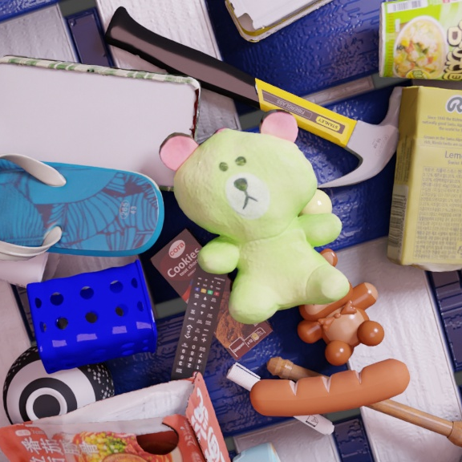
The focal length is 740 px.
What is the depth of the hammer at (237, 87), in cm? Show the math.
Edge pixels: (105, 40), (398, 124)
True size across the line of sight: about 31.5 cm
Size in the image = sqrt((398 - 105)^2 + (124 - 40)^2) = 305 px
Distance = focal length * true size / size in the image = 740 * 31.5 / 305 = 76.4 cm
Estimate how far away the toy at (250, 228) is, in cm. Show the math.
Edge pixels: (225, 128), (288, 308)
True size across the line of sight: about 18.8 cm
Size in the image = sqrt((288 - 225)^2 + (308 - 128)^2) = 191 px
Distance = focal length * true size / size in the image = 740 * 18.8 / 191 = 72.8 cm
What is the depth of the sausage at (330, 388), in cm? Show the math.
Edge pixels: (251, 404), (410, 378)
True size across the line of sight: about 16.5 cm
Size in the image = sqrt((410 - 251)^2 + (404 - 378)^2) = 161 px
Distance = focal length * true size / size in the image = 740 * 16.5 / 161 = 75.8 cm
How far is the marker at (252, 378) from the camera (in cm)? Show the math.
Edge pixels: (230, 369), (333, 431)
True size across the line of sight: about 13.2 cm
Size in the image = sqrt((333 - 230)^2 + (431 - 369)^2) = 120 px
Distance = focal length * true size / size in the image = 740 * 13.2 / 120 = 81.4 cm
